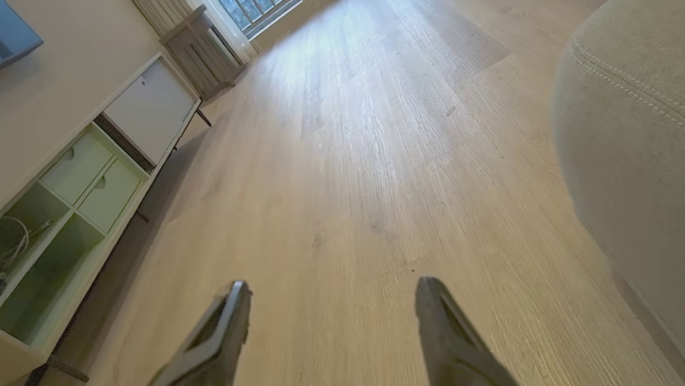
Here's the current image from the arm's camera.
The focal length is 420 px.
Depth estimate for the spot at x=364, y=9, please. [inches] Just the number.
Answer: 104.8
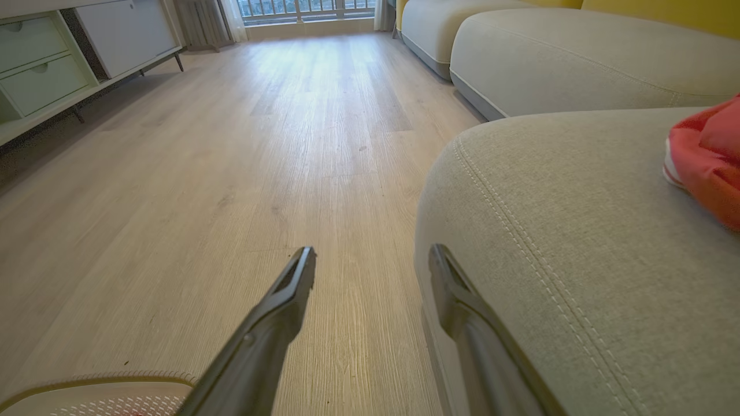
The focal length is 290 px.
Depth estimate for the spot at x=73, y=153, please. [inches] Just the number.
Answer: 46.7
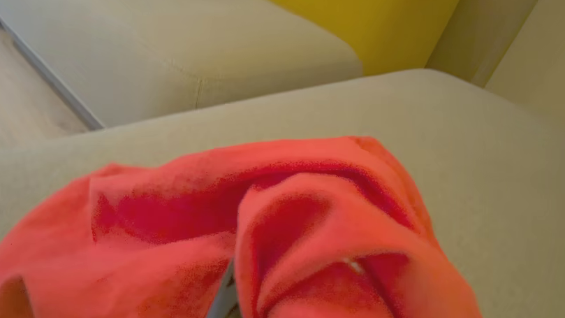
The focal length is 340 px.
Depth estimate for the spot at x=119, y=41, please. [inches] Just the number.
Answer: 25.6
